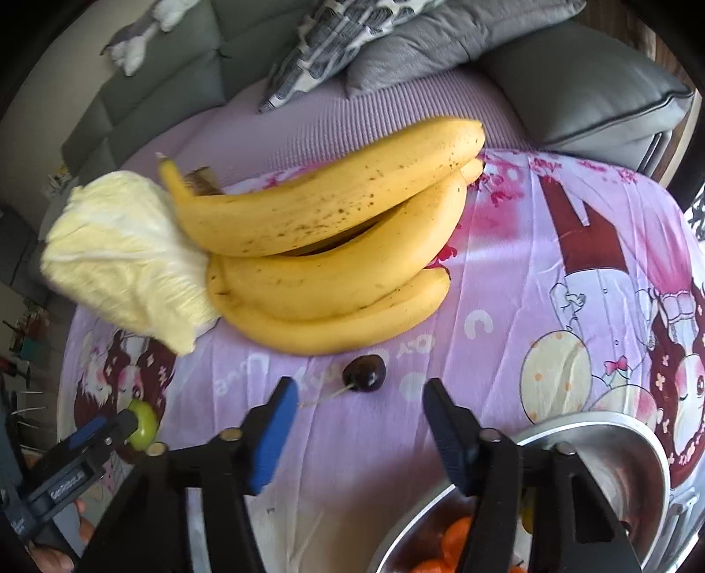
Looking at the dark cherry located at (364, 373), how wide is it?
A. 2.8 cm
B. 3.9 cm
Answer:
A
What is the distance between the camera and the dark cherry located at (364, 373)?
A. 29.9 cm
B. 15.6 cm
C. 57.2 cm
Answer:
B
